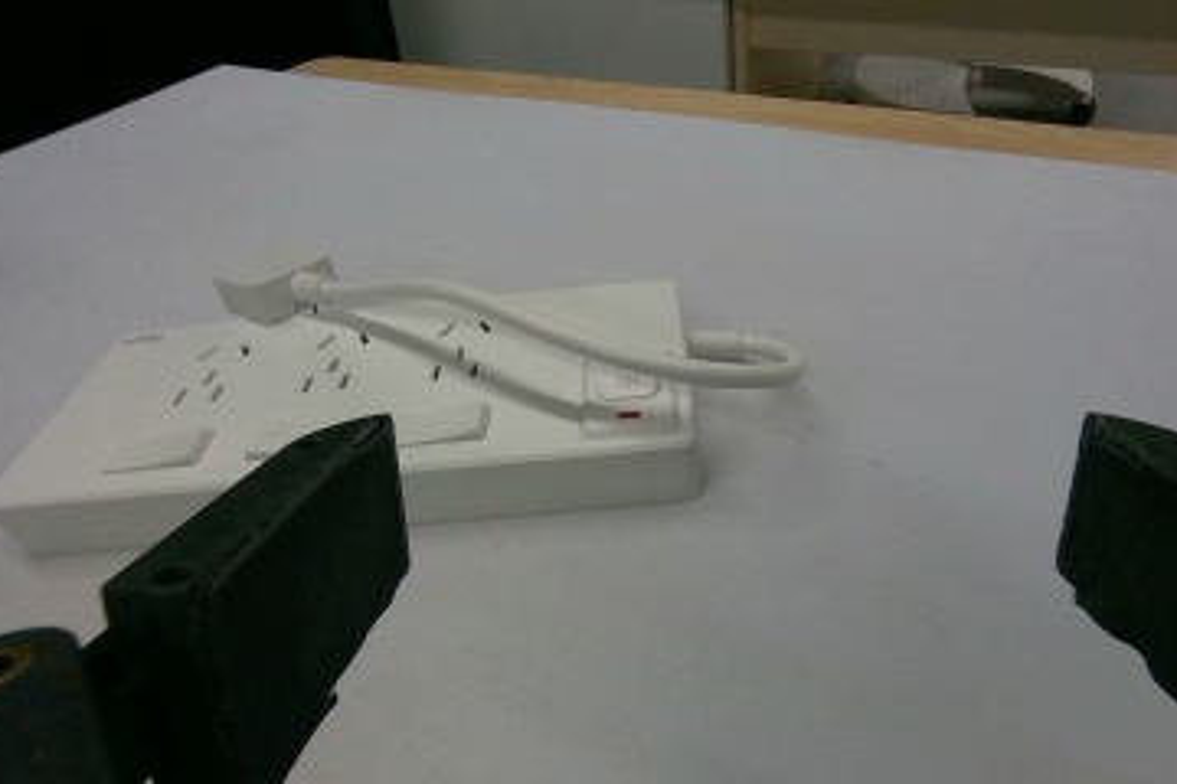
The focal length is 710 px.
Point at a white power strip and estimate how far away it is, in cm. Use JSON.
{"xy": [537, 432], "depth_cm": 20.9}
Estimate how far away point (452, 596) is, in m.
0.198
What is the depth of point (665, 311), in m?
0.248
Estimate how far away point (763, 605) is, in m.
0.188
